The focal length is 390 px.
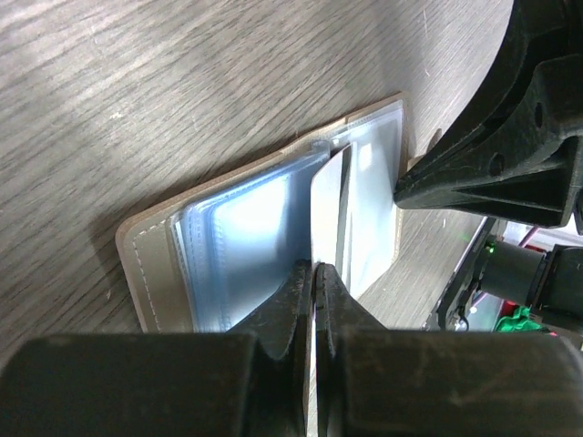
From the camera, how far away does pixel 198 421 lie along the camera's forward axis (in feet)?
0.10

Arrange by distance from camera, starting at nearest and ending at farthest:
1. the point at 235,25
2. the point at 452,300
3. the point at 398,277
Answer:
the point at 235,25 → the point at 398,277 → the point at 452,300

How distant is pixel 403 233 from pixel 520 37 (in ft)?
0.50

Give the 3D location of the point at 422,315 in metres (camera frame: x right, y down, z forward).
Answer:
(0.119, 0.088, 0.349)

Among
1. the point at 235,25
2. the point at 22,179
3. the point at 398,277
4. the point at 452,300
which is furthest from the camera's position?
the point at 452,300

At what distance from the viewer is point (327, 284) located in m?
0.11

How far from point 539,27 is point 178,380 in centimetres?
13.0

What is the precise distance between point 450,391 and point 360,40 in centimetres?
15.2

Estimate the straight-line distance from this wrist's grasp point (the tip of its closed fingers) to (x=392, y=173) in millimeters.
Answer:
78

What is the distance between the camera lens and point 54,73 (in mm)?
81

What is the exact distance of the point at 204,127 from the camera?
11.2 centimetres

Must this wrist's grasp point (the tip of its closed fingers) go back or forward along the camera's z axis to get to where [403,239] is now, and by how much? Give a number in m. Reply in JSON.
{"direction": "forward", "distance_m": 0.107}

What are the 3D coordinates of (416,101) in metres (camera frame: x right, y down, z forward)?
(0.069, -0.064, 0.211)

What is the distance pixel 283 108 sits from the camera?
0.440ft

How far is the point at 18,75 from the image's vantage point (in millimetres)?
77

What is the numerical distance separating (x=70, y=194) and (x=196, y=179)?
0.110 ft

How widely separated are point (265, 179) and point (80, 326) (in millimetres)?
67

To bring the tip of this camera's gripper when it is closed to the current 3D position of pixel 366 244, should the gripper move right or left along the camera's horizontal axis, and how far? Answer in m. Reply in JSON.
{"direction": "right", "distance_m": 0.031}

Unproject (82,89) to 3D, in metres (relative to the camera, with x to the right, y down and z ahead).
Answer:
(-0.044, -0.027, 0.086)

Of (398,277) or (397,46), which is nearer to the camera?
(397,46)

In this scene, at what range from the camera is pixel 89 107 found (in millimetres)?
88

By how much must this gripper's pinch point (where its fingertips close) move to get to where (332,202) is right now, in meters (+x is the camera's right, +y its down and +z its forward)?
(0.009, -0.025, 0.013)

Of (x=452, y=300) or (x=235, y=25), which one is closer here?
(x=235, y=25)

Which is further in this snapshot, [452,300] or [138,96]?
[452,300]

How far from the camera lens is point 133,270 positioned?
10.5cm

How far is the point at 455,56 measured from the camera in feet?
0.77

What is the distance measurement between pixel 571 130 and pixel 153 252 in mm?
112
